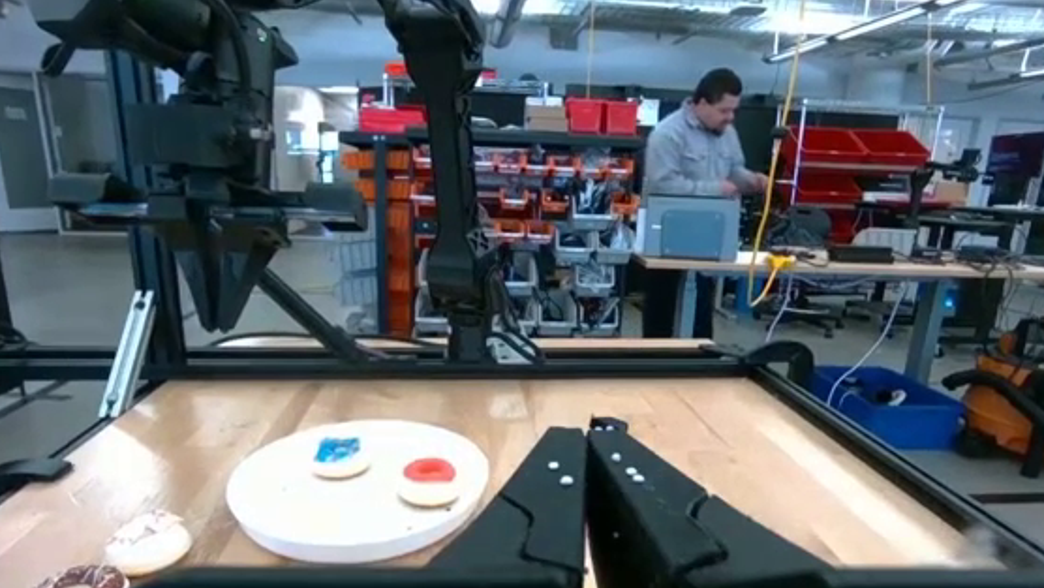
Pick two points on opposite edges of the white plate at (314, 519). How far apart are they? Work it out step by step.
Real span: about 18.2 cm
Edge pixels: (228, 492), (481, 492)
Span in pixels = 481 - 228 = 253 px
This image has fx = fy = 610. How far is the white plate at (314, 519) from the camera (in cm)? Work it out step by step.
Depth = focal length * real span / span in pixels = 610 * 18.2 / 253 = 43.9 cm
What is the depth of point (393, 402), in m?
0.66
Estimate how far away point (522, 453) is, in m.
0.56
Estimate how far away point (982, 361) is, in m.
2.43
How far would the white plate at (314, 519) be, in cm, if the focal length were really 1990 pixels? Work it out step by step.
Depth = focal length * real span / span in pixels = 1990 * 18.2 / 253 = 143.2 cm
